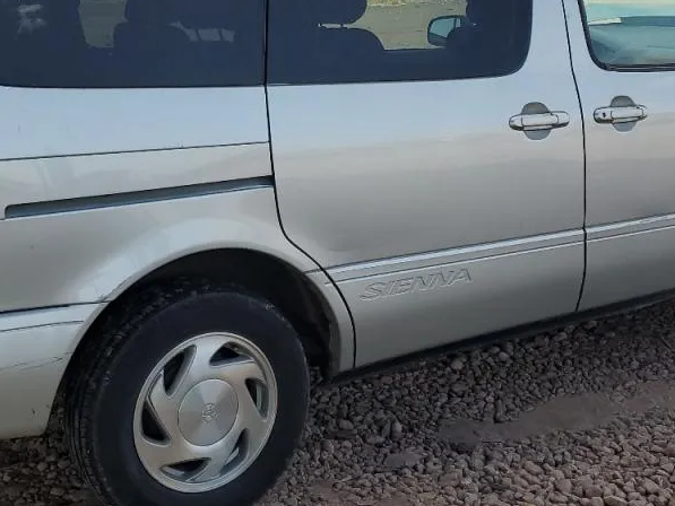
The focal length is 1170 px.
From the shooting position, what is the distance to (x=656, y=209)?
4.15 meters

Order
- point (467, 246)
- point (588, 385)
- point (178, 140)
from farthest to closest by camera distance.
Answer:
point (588, 385), point (467, 246), point (178, 140)

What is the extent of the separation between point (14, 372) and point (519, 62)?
1851mm

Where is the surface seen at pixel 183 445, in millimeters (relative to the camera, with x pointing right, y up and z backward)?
(-427, -534, -3285)

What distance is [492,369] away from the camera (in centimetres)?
466

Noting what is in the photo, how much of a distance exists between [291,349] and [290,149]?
1.90 feet

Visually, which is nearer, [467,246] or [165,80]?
[165,80]

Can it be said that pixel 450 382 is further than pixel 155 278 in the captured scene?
Yes

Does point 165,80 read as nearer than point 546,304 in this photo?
Yes

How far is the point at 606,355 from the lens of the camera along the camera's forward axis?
4.77m

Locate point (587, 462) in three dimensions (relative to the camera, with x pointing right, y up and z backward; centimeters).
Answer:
(81, -68, -385)

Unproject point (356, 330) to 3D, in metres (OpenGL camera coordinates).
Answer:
(0.06, -0.23, -3.56)

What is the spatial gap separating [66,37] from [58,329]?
2.48 ft

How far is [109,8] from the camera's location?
10.2ft

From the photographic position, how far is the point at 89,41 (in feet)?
10.0

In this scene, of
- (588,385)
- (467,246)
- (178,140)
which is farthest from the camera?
(588,385)

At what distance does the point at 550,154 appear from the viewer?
379cm

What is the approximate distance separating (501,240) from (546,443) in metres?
0.74

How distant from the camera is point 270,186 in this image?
3266 millimetres

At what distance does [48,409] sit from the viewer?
3064mm

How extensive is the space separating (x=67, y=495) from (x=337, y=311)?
3.44 feet

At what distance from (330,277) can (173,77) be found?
0.75 meters

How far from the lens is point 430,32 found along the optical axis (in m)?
3.63
